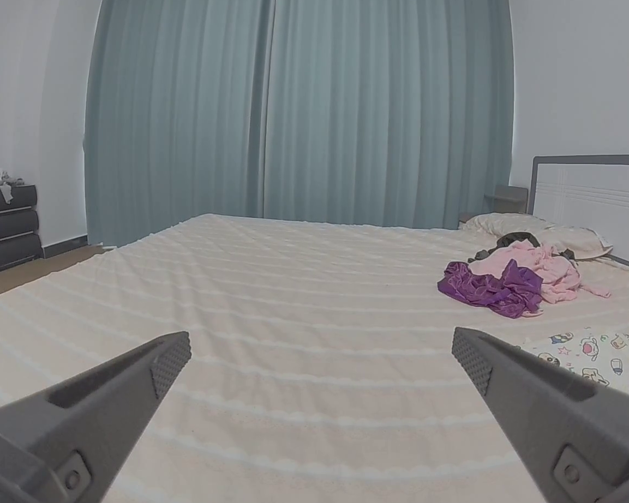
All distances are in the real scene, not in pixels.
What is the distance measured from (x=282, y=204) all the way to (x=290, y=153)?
0.339 m

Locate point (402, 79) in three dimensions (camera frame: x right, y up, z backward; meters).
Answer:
(0.570, 1.075, -1.537)

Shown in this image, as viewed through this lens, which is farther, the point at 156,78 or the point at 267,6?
the point at 156,78

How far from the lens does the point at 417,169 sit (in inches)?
66.71

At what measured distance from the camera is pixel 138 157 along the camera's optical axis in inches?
71.08

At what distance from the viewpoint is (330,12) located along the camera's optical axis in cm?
143.7

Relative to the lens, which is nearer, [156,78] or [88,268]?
[88,268]

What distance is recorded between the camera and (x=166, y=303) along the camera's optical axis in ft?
1.958

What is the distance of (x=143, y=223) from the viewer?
194.7 centimetres

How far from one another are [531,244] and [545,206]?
2.573ft

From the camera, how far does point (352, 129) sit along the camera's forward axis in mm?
1658

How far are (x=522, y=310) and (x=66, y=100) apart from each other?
112.28 inches

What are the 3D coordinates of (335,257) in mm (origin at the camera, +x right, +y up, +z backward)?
(73, -22, -986)

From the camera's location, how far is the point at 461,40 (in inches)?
56.16

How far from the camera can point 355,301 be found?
67.8 cm

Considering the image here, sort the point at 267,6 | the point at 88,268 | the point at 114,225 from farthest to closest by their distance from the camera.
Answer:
the point at 114,225 → the point at 267,6 → the point at 88,268

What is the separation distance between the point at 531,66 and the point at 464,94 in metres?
0.496

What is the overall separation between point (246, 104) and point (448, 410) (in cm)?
185.7

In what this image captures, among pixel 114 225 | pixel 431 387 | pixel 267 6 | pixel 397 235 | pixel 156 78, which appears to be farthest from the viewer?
pixel 114 225

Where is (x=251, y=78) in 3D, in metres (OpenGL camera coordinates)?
(-0.425, 1.112, -1.602)

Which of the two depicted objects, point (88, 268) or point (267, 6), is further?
point (267, 6)

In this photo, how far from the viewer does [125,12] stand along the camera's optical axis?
1.478 meters

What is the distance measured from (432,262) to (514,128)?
1440 millimetres
